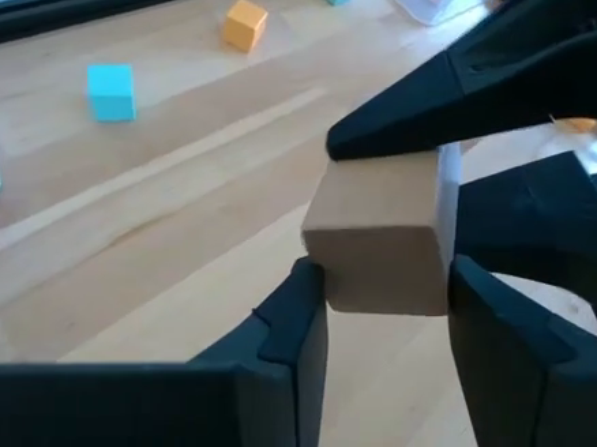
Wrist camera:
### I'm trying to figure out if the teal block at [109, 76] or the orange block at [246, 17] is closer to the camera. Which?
teal block

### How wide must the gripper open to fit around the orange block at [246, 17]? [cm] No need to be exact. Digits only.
3

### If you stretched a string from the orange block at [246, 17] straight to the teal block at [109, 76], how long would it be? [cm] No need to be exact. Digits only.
14

